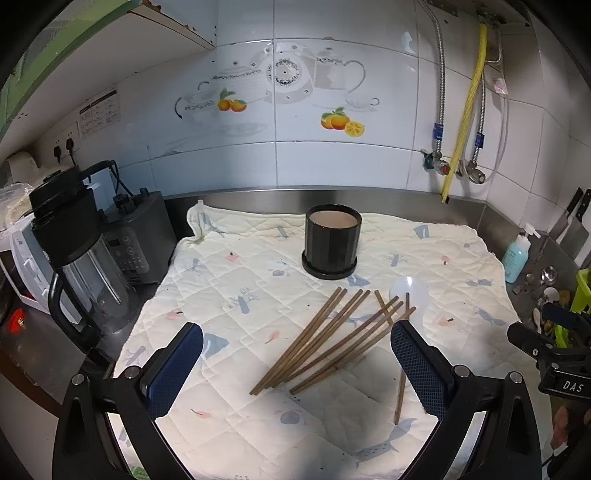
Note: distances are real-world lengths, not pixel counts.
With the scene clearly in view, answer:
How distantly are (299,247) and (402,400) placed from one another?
375 millimetres

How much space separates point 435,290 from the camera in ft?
1.281

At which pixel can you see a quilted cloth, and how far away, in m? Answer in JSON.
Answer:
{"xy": [236, 288], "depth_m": 0.408}

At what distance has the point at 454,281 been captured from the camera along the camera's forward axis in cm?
40.7

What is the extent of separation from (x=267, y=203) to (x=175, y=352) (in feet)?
1.541

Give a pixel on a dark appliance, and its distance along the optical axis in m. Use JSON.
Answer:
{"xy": [137, 236], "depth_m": 0.348}

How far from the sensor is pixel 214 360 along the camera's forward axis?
28.8 centimetres

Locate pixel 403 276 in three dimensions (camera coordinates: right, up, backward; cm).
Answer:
(22.1, -4.1, -42.9)

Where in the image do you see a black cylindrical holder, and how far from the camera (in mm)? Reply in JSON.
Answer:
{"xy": [331, 240], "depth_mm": 379}

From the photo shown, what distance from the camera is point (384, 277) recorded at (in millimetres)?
430

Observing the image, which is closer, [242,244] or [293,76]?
[293,76]

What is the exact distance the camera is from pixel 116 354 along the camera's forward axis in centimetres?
28.0

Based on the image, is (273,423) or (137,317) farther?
(137,317)

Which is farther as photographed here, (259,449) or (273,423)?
(273,423)

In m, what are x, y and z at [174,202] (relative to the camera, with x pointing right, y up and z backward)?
(-0.301, 0.135, -0.500)

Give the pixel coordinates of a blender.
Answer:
(74, 251)

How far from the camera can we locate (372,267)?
453 mm

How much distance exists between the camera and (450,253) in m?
0.477

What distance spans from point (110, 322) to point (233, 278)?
0.876ft

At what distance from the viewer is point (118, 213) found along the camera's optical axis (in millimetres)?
348

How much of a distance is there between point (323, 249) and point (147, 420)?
370 millimetres
